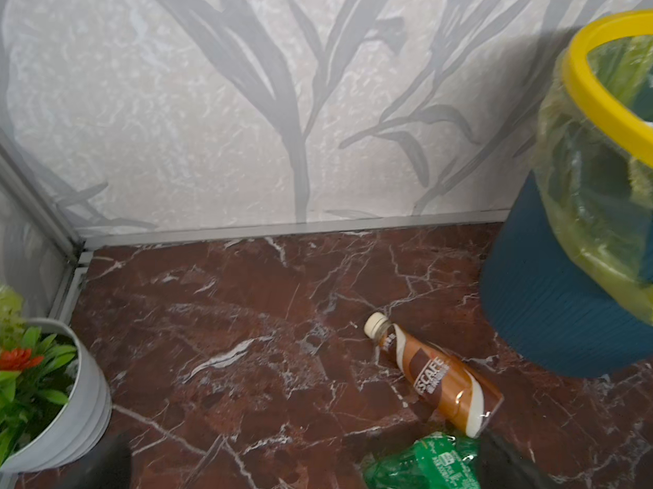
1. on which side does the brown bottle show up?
right
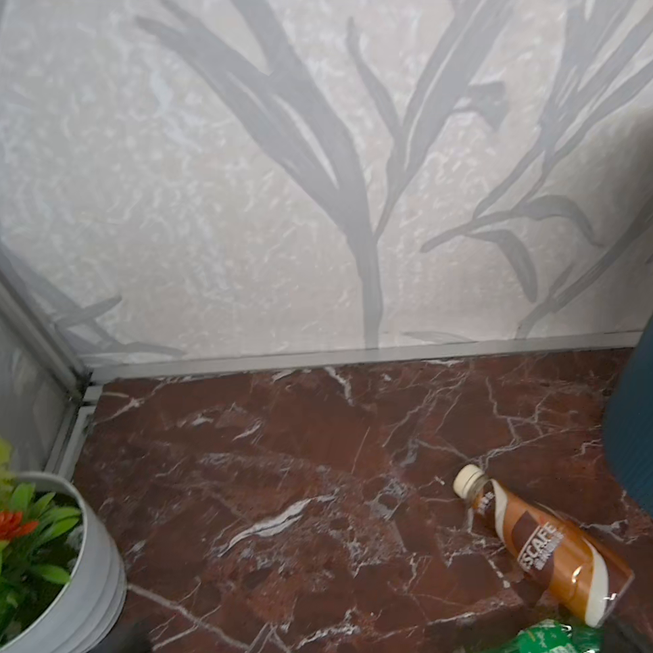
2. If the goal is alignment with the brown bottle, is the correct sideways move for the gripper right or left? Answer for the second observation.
right
